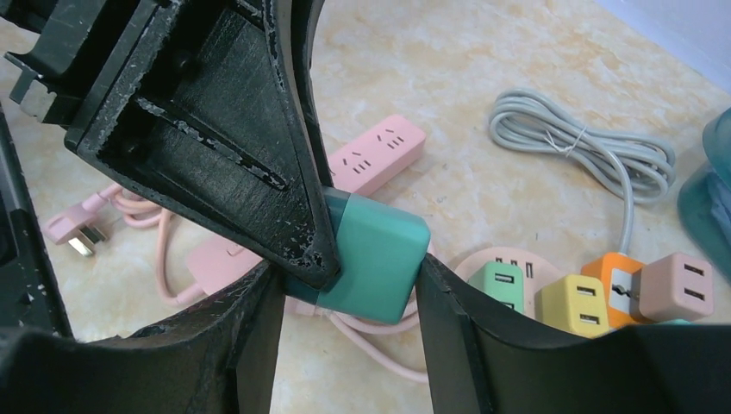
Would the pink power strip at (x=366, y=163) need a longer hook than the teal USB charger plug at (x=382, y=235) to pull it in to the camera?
Yes

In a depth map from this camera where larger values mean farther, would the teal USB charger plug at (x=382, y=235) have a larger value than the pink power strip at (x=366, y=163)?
No

